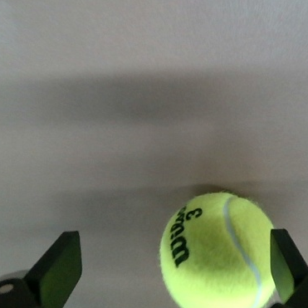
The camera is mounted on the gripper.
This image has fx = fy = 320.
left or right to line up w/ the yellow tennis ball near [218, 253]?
right
